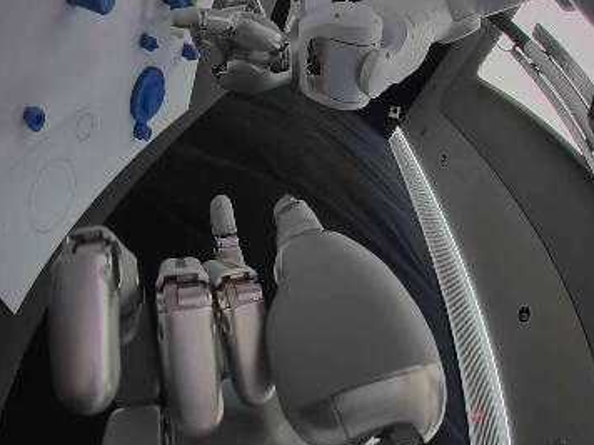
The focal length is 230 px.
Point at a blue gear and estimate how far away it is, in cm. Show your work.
Location: (149, 87)
Endpoints: (141, 122), (154, 67)
Apparent size = sqrt((154 - 141)^2 + (122 - 67)^2) = 57 px
Real size ≈ 5.6 cm
Distance from the camera = focal length * real size / apparent size = 230 * 5.6 / 57 = 22.6 cm
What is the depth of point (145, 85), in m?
0.209
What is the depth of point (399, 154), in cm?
265.9
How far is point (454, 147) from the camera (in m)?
1.785
